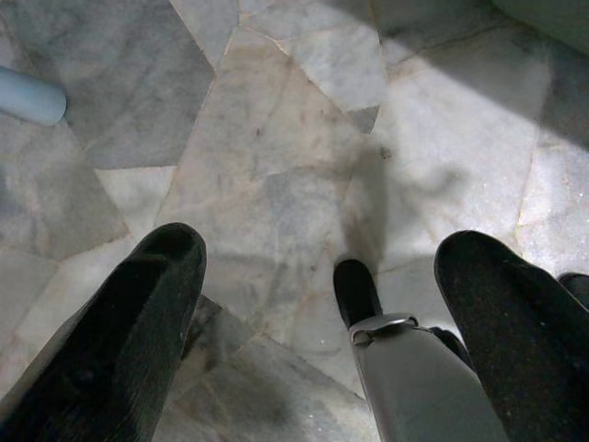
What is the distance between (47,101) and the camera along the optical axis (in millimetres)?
728

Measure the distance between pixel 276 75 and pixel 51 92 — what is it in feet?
1.471

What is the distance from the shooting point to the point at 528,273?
0.073m

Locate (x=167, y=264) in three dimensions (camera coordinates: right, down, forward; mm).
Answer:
(-27, 9, 79)

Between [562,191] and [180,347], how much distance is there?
727mm

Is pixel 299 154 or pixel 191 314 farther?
pixel 299 154

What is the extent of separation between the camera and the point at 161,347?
0.074 m

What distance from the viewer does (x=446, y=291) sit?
99mm

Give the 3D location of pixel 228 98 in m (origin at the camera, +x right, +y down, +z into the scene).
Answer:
(-0.130, -0.234, 0.717)

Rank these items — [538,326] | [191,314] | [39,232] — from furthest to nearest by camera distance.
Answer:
[39,232] > [191,314] > [538,326]

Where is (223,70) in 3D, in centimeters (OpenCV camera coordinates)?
(-14.2, -29.1, 72.1)

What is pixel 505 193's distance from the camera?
64.3cm

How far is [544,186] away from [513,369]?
687mm

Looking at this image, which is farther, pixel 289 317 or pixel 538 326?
pixel 289 317

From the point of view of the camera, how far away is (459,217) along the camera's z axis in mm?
651

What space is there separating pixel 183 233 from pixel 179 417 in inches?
29.19

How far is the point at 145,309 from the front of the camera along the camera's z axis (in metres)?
0.066

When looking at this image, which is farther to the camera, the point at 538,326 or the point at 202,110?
the point at 202,110

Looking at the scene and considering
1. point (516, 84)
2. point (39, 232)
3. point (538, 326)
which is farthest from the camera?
point (39, 232)

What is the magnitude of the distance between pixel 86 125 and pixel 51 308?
0.384 m

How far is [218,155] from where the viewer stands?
0.715 m

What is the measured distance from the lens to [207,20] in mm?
730

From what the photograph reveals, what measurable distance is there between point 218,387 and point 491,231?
0.568m
